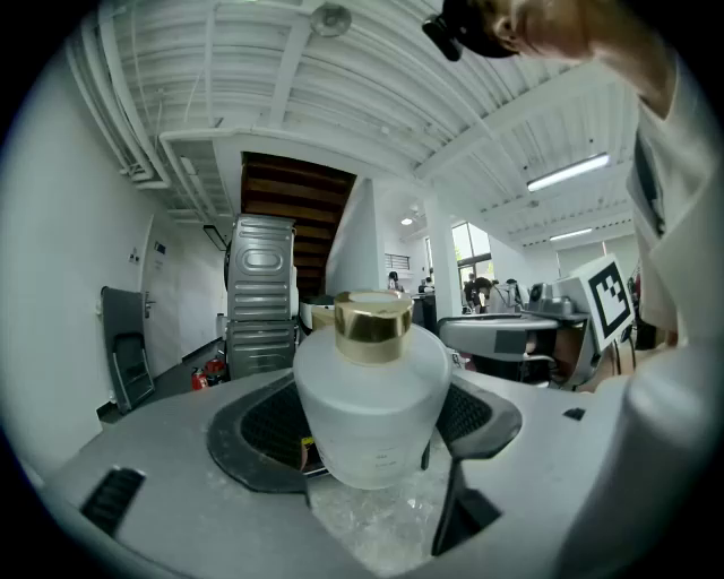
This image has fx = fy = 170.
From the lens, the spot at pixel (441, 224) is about 1.894 m away.
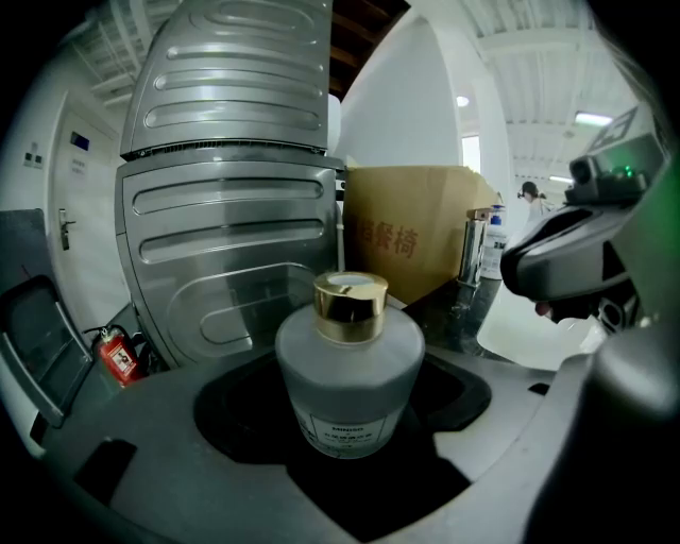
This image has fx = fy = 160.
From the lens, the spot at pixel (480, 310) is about 0.218 m away.
